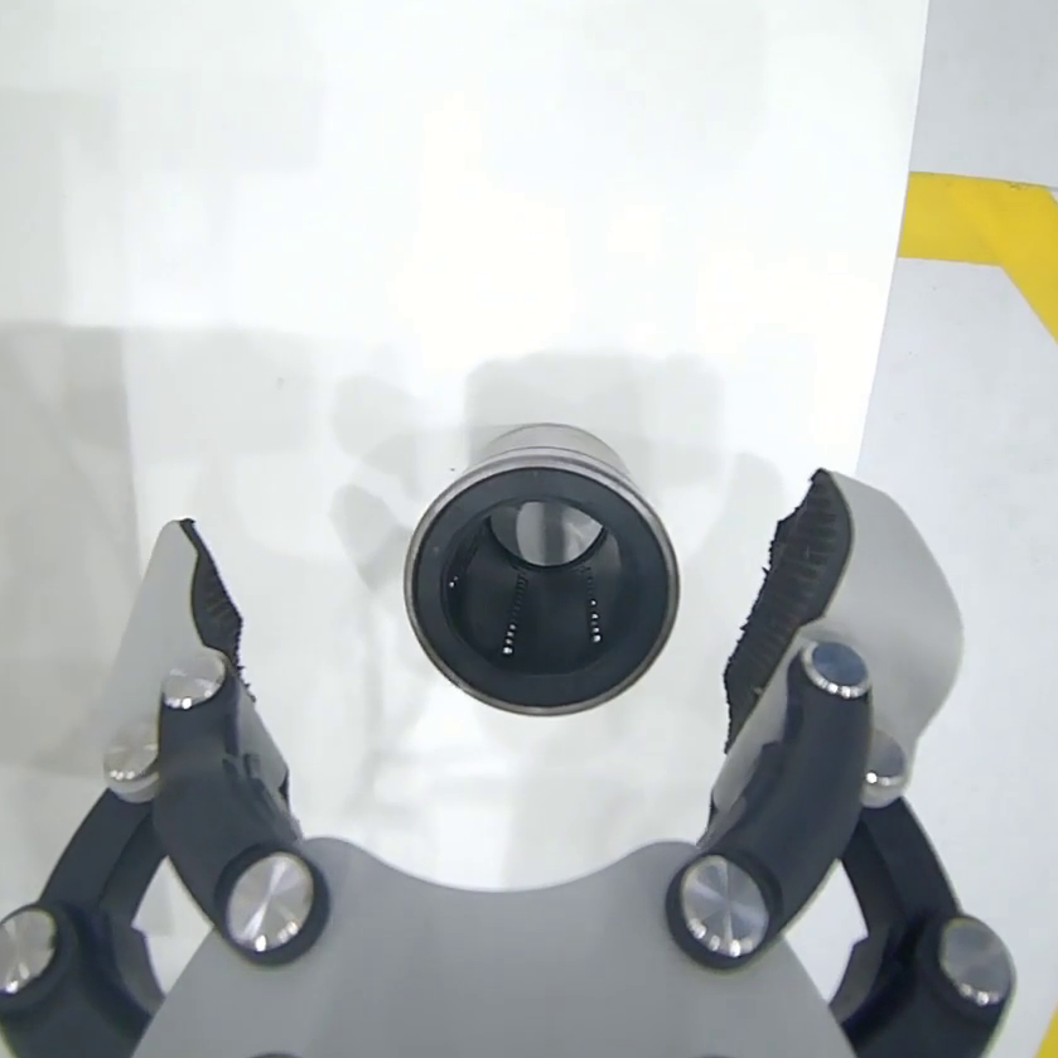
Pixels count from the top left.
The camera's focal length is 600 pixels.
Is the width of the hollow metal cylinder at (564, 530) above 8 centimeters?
no
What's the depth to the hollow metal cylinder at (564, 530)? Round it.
Around 17 centimeters.
